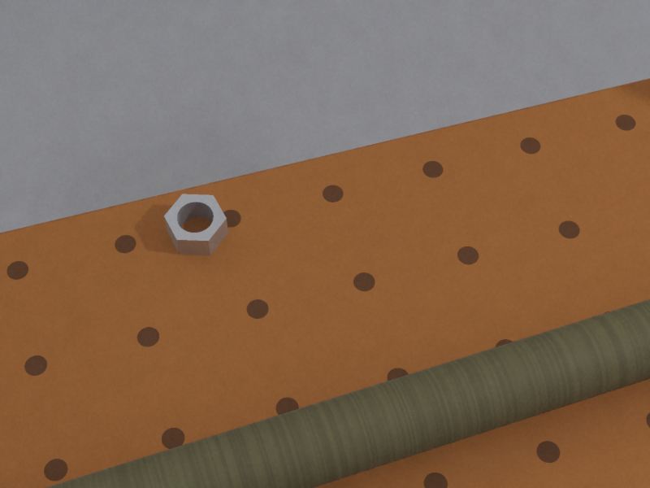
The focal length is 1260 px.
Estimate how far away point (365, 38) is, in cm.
166.2
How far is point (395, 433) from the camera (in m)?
0.390
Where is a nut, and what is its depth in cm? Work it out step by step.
Position in the image: (193, 210)
Opposite edges: (166, 224), (227, 224)
Size in the image = 227 - 166 = 61 px
Real size ≈ 2.1 cm
Depth = focal length * real size / size in the image = 1260 * 2.1 / 61 = 43.4 cm
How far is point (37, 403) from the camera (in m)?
0.419
